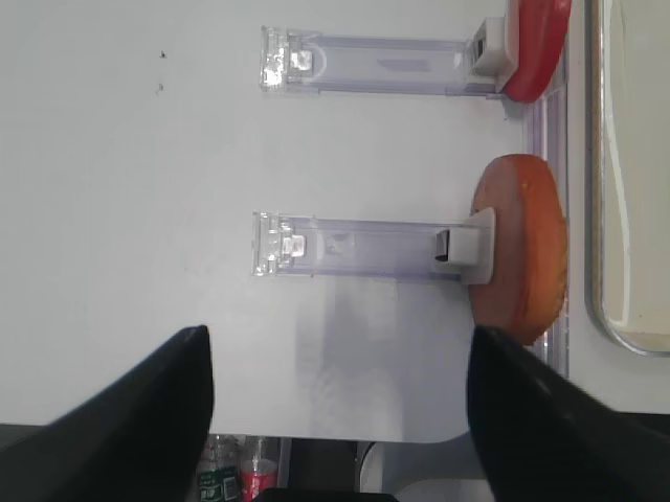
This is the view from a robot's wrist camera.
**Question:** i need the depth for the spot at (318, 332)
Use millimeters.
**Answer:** 305mm

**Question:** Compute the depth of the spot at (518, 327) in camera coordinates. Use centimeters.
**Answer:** 22.5cm

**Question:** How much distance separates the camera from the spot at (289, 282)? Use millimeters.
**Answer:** 307mm

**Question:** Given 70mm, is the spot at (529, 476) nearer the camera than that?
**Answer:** no

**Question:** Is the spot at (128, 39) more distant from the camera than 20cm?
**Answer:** yes

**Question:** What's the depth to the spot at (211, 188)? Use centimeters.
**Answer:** 31.2cm

